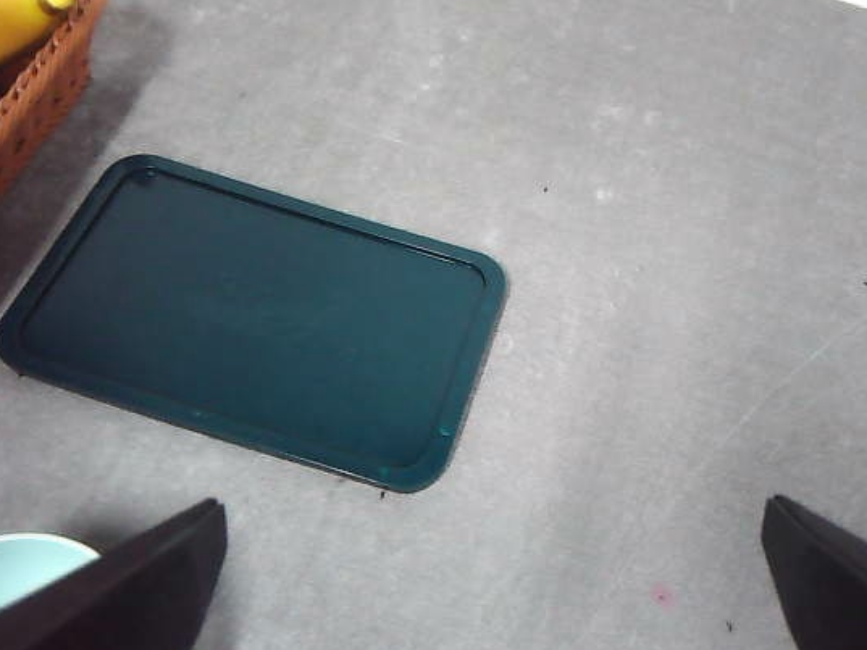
Operator: How far must the arm move sideways so the gripper is aligned with the teal bowl at (8, 566) (cm)?
Robot: Best guess: 22.2 centimetres left.
Operator: Which direction, left or right, aligns the end effector with the dark tray at (272, 323)?
Robot: My answer: left.
Operator: What's the forward offset of the teal bowl at (8, 566) from the fingertips along the tool axis (cm)?
Robot: About 17.1 centimetres, forward only.
